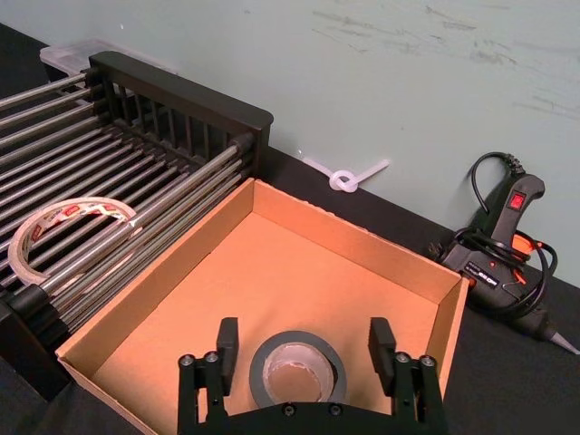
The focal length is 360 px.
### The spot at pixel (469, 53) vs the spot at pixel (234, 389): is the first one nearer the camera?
No

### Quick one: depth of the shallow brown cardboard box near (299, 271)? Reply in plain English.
The shallow brown cardboard box near (299, 271) lies at roughly 303 millimetres from the camera.

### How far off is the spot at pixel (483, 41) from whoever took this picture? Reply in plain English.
The spot at pixel (483, 41) has a depth from the camera of 258 millimetres.

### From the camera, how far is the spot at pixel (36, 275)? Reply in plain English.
The camera is separated from the spot at pixel (36, 275) by 253 millimetres.

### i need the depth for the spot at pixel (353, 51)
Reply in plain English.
Looking through the camera, the spot at pixel (353, 51) is about 315 millimetres away.

